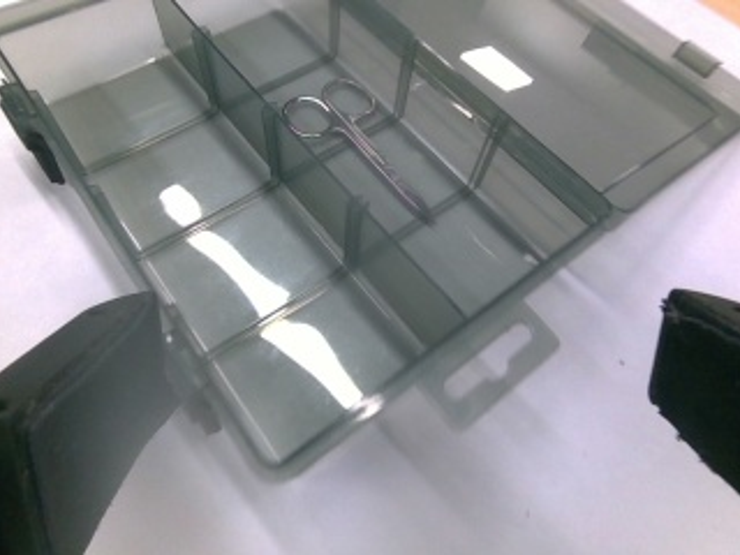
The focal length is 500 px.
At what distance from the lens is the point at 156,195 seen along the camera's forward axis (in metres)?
0.196

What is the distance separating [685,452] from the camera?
0.166 m

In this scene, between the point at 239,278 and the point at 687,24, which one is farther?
the point at 687,24

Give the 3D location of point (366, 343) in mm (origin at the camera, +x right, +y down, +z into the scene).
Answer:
(-1, 23, 174)

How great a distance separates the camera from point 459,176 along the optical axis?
0.210 meters

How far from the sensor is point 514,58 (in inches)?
9.64

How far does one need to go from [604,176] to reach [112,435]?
209 millimetres

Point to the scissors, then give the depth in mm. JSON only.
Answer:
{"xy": [357, 137], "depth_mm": 216}

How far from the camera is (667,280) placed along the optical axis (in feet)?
0.640

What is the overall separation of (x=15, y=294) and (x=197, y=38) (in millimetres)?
116

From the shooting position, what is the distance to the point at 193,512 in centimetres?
14.7

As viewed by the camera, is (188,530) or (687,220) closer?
(188,530)

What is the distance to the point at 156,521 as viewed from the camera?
5.70 inches

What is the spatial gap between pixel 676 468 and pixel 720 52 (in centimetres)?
21.8

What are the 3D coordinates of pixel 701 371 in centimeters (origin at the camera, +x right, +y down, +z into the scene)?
(5.3, 1.5, 8.0)

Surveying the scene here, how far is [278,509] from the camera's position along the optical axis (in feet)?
0.488

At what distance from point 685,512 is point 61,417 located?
0.176 meters

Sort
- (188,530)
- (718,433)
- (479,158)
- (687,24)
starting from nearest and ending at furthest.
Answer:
(718,433)
(188,530)
(479,158)
(687,24)
